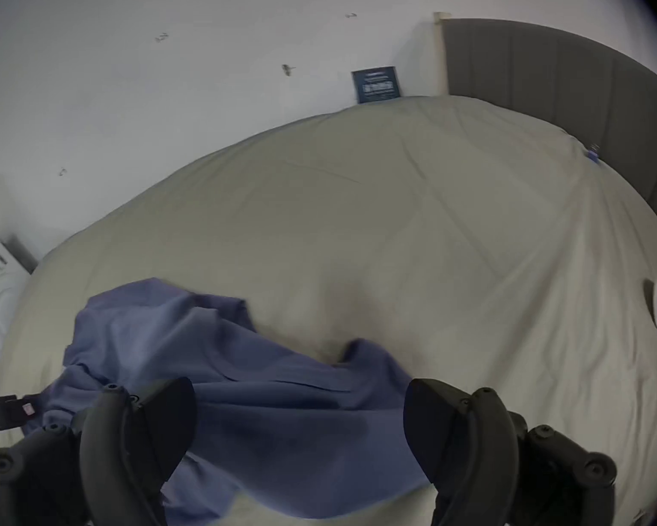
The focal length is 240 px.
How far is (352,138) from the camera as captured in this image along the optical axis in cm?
48.8

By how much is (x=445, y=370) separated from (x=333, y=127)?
0.60 m

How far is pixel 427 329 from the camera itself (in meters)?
0.19

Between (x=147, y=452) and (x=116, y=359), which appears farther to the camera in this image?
(x=116, y=359)

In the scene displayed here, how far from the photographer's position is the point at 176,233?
0.38 metres

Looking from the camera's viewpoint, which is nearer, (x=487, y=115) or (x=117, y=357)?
(x=117, y=357)

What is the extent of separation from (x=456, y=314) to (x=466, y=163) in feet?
0.91

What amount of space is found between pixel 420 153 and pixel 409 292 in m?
0.29

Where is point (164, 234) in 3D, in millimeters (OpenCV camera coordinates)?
(-305, -55, 386)

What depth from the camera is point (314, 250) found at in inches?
10.94

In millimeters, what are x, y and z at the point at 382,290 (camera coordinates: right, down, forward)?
(51, 26, 227)

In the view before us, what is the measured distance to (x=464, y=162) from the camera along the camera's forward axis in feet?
1.13

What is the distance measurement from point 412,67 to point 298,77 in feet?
1.47

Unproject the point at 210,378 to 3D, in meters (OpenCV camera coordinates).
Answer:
(-0.093, 0.092, 0.164)

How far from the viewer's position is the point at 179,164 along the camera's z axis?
0.72 meters

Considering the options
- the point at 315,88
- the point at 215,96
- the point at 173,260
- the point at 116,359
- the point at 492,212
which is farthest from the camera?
the point at 315,88

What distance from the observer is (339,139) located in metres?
0.50

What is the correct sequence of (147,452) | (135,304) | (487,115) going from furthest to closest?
1. (487,115)
2. (135,304)
3. (147,452)

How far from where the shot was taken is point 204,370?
6.58 inches

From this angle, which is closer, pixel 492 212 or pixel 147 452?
pixel 147 452

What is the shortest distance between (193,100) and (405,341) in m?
0.89

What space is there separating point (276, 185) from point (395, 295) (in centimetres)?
29.2

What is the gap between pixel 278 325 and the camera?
0.22 meters
